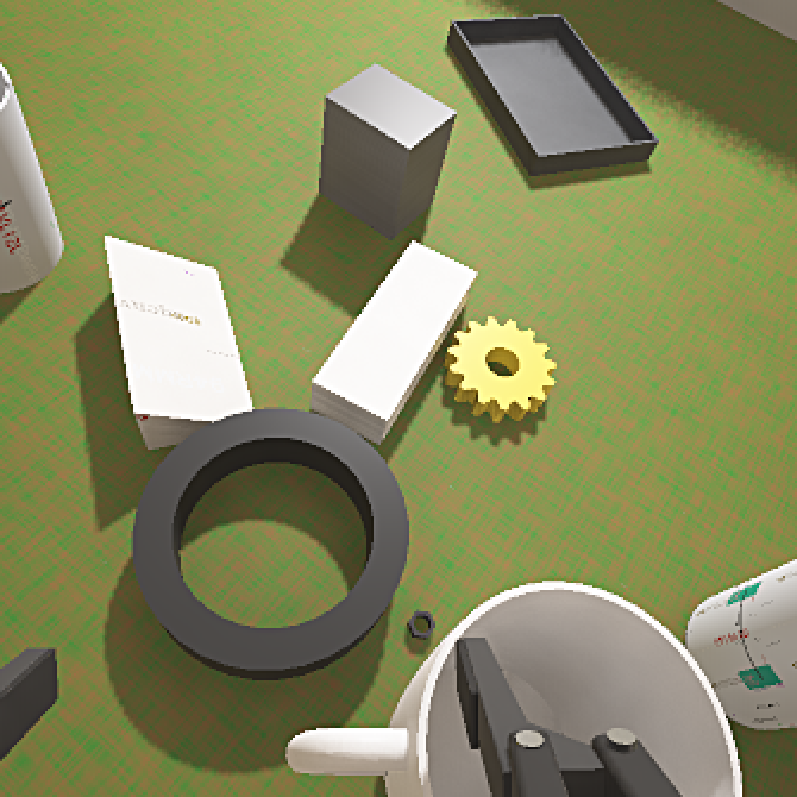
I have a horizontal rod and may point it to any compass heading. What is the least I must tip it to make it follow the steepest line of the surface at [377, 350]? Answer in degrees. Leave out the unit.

0

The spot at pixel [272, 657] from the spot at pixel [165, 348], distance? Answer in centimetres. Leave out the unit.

14

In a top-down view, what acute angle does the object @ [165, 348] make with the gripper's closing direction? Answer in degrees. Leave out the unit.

73

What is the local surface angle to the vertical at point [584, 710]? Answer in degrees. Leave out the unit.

5

